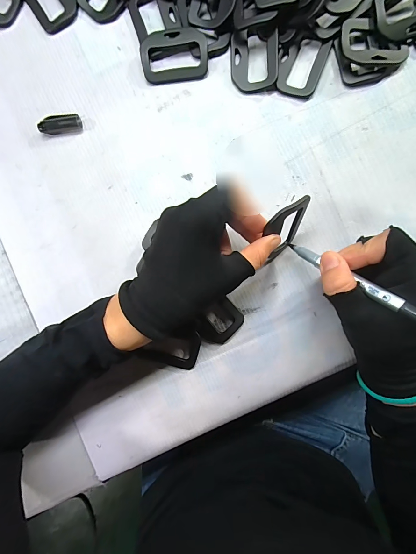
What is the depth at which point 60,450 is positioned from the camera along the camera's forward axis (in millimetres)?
277

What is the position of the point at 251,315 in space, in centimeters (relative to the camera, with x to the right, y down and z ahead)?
(4.0, 3.6, 26.4)

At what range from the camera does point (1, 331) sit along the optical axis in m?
0.28

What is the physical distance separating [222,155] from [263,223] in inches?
3.77

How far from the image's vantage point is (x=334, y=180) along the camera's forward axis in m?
0.26

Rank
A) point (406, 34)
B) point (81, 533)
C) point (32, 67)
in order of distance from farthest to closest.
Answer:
point (81, 533) > point (32, 67) > point (406, 34)

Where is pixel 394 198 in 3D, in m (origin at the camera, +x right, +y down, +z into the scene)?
(0.166, -0.070, 0.254)

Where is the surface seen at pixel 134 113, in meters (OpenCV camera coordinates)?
(-0.070, -0.155, 0.269)

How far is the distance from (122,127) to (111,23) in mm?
101

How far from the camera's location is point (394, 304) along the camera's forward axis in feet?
0.62

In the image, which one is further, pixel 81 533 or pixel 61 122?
pixel 81 533

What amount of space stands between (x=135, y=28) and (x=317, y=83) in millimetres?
179

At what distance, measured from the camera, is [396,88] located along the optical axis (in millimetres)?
252

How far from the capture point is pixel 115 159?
0.884 feet

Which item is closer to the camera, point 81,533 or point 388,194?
point 388,194

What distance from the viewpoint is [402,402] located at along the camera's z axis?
220mm

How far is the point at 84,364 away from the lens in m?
0.20

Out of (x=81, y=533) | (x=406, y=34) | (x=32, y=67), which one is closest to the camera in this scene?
(x=406, y=34)

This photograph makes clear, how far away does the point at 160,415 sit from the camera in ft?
0.88

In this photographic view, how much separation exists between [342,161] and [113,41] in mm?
244

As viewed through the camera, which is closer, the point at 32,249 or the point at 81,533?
the point at 32,249

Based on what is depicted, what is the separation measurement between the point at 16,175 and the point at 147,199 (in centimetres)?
13.1

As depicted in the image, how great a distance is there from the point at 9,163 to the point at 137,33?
174mm
